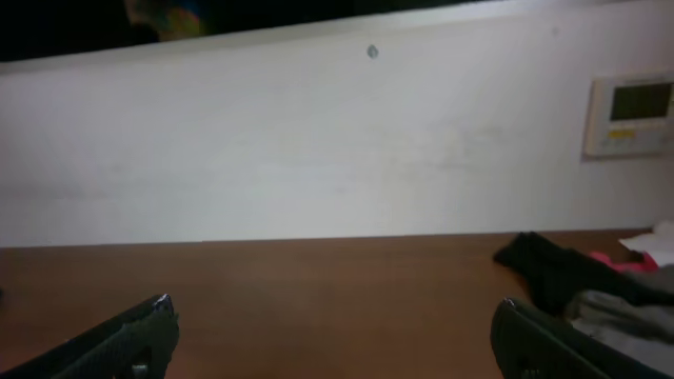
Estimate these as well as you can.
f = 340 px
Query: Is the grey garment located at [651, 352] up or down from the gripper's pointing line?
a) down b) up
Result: a)
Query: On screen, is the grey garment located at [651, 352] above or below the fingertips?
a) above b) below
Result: b)
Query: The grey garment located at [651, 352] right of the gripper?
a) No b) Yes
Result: b)
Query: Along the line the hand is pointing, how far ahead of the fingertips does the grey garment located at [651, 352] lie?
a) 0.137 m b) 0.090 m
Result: a)
